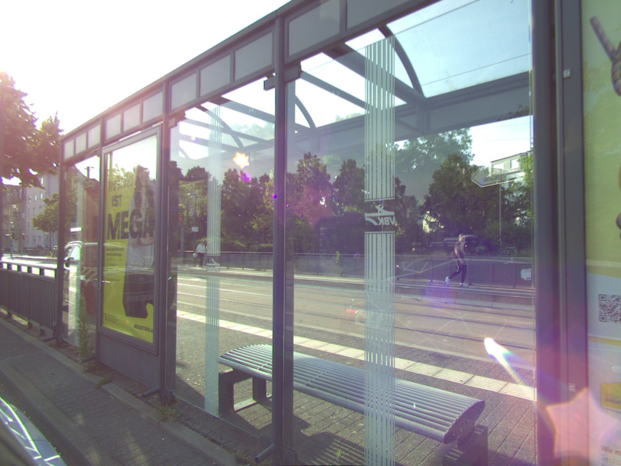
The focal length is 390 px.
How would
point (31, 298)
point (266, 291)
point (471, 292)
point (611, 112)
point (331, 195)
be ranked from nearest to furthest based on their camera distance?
1. point (611, 112)
2. point (331, 195)
3. point (31, 298)
4. point (471, 292)
5. point (266, 291)

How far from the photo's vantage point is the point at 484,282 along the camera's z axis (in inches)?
500

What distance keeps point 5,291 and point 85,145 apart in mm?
4364

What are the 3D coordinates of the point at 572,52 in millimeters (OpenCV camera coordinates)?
(821, -549, 1176)

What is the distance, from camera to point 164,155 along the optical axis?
311 cm

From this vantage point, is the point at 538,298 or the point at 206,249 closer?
the point at 206,249

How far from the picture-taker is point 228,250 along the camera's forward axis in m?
2.78

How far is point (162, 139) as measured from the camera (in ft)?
10.3

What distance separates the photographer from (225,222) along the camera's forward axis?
8.85ft

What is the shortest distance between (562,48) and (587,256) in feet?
73.4

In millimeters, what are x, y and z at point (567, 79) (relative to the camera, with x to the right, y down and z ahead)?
(811, -470, 1186)

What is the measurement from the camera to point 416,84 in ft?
5.15

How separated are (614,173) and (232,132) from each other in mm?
2329

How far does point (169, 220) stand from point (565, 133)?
9.00 feet

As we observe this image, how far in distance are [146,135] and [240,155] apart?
2033 mm

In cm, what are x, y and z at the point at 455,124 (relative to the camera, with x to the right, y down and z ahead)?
(128, -93, 335)

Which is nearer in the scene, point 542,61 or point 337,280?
point 542,61

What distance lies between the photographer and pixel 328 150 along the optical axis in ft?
14.0

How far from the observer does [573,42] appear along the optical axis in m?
1.28

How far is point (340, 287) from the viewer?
44.2ft

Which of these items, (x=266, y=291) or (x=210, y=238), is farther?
(x=266, y=291)

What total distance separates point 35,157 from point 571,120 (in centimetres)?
1303

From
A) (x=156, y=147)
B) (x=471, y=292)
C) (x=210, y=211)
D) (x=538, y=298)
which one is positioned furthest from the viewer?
(x=471, y=292)
